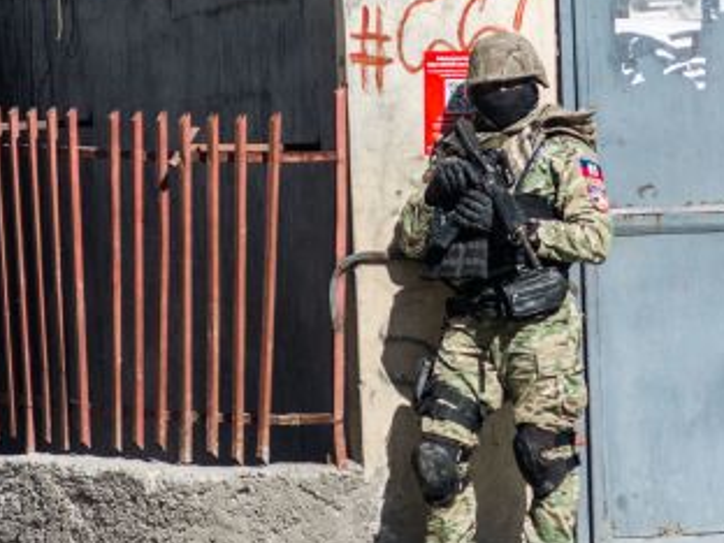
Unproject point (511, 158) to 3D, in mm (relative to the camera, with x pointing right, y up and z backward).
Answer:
(435, 327, -17323)

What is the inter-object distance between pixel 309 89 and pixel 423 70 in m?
0.69

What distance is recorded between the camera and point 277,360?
18962 mm

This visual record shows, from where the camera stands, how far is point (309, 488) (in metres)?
17.8

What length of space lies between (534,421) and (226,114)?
2.74 metres

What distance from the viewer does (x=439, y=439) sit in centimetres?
1725

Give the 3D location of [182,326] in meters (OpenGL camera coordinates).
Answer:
(-0.58, -0.17, -19.14)

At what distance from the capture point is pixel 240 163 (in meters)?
18.1

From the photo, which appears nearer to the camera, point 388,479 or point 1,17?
point 388,479

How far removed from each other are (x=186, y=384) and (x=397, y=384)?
777 millimetres

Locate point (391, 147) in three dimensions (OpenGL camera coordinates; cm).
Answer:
(9, 37, -1781)

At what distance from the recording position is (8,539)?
752 inches

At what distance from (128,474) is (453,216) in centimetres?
168

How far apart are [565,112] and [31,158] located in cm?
279

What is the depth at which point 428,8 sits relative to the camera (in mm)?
17797

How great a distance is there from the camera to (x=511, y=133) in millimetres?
17354

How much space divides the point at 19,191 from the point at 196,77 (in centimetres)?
73

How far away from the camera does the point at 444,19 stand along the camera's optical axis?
58.5 feet

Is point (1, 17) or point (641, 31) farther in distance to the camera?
point (1, 17)

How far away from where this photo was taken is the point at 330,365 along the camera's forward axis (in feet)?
59.7
